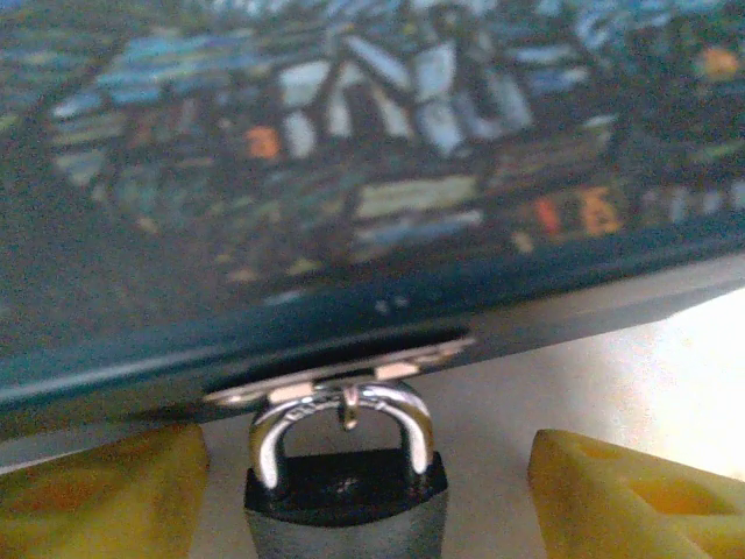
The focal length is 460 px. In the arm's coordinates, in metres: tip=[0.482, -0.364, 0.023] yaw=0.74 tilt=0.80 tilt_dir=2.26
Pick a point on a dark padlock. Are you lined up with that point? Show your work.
Dark padlock: at (346, 488)
Going straight down, the gripper lands at: (368, 450)
Gap right in the image ≈ -0.004 m
Gap up in the image ≈ -0.006 m
Image right, in the arm's axes = (cos(yaw), sin(yaw)) = (cos(0.74), sin(0.74)) = (0.738, 0.674)
Image up, in the arm's axes = (-sin(yaw), cos(yaw)) = (-0.674, 0.738)
Move = gap right * image right + gap up * image up = -0.004 * (0.738, 0.674) + (-0.006) * (-0.674, 0.738) = (0.001, -0.007) m
New position = tip + move = (0.482, -0.364) + (0.001, -0.007) = (0.483, -0.371) m
Length of the move = sqrt(0.001^2 + (-0.007)^2) = 0.007 m
Lined up (within 0.02 m)? 0.007 < 0.02, so yes
